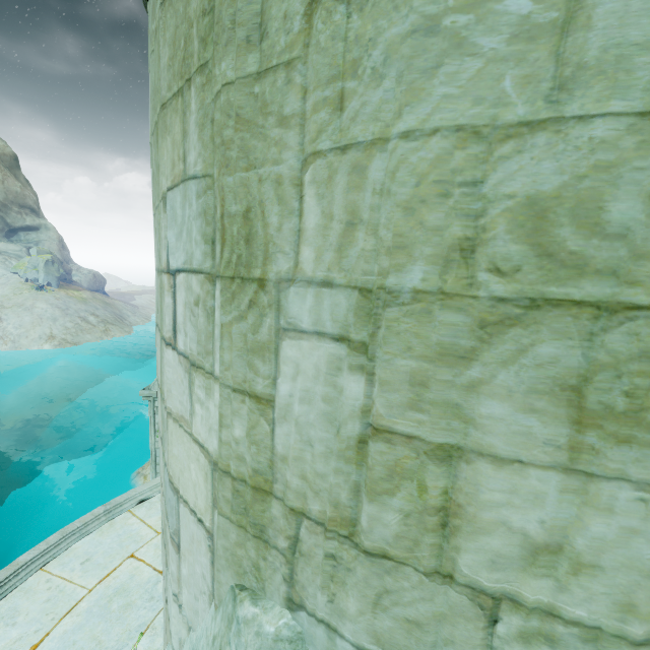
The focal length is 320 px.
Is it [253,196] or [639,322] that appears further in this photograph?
[253,196]

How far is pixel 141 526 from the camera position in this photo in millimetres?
7383

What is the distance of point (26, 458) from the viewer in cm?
2358

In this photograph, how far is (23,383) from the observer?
34250mm

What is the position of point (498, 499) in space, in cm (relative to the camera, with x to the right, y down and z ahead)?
(44, 44, 83)

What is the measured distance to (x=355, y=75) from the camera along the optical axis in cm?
85

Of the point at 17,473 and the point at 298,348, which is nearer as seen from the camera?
the point at 298,348

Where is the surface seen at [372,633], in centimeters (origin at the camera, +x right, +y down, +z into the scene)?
(15, 96, 101)

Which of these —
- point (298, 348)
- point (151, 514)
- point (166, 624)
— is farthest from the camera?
point (151, 514)

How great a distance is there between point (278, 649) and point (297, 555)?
0.35 metres

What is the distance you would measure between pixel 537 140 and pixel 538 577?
104 centimetres

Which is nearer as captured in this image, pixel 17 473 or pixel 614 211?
pixel 614 211

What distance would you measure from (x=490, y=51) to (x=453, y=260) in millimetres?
454

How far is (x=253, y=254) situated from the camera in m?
1.11

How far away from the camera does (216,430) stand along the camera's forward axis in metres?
1.35

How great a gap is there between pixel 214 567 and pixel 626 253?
1.85 m

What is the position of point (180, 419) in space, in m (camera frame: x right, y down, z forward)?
(-0.73, 0.48, 1.63)

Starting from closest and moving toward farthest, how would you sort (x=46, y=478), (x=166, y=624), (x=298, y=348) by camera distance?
(x=298, y=348), (x=166, y=624), (x=46, y=478)

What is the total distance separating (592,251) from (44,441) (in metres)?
36.7

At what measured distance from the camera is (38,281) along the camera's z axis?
45.4 metres

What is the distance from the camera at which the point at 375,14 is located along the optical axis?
0.80m

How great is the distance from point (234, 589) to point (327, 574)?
53 centimetres

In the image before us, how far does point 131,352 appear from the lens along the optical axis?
4644 centimetres
